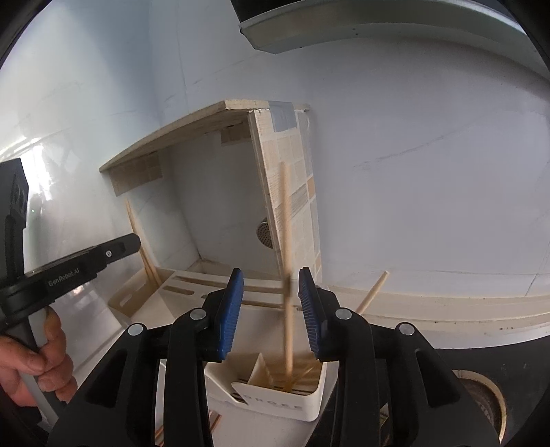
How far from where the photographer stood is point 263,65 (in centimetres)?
20.2

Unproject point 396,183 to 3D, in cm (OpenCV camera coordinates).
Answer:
(13.5, -5.0, 20.9)

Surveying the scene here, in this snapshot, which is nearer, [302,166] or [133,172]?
[302,166]

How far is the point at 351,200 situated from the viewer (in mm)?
246

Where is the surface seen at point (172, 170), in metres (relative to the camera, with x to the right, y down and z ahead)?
(-0.204, -0.109, 0.363)

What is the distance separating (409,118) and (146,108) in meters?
0.414

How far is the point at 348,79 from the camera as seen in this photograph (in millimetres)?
175

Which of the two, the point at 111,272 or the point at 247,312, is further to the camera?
the point at 111,272

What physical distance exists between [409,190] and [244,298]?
20.8cm

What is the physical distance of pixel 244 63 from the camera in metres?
0.209

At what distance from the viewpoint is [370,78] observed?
0.538 feet

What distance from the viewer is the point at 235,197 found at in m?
0.325

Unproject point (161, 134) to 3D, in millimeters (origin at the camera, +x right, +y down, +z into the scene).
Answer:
(-90, -71, 133)

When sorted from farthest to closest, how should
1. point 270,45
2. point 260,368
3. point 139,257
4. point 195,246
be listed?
1. point 195,246
2. point 139,257
3. point 260,368
4. point 270,45

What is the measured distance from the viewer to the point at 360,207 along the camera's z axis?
0.244 m

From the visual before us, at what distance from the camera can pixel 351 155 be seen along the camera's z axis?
219mm

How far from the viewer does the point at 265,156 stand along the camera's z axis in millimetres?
140

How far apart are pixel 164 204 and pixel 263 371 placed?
13.45 inches

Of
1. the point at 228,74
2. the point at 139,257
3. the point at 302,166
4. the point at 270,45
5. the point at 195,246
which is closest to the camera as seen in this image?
the point at 270,45

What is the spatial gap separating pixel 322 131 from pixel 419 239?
18.0 cm

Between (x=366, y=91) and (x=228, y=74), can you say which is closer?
(x=366, y=91)

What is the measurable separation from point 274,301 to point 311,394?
0.080 meters

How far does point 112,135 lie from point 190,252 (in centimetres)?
29.7
